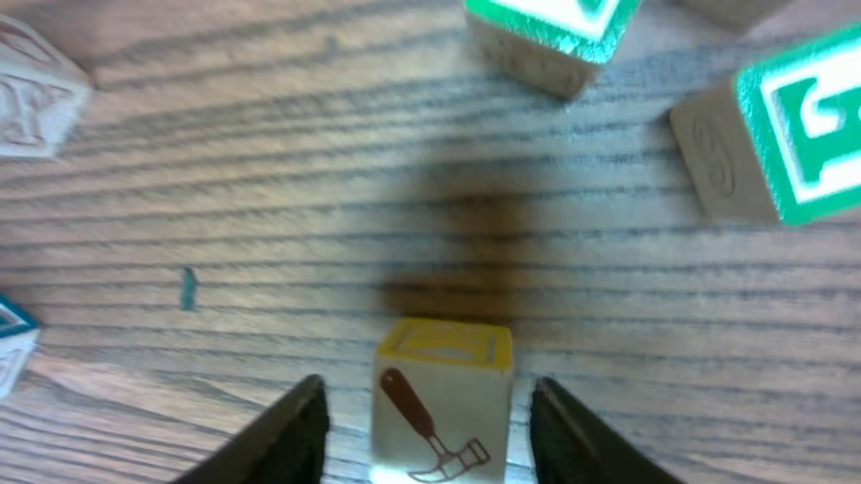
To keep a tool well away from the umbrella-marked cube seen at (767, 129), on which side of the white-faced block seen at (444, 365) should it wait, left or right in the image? Left
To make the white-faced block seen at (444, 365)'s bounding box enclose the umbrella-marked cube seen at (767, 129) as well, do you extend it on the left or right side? Right
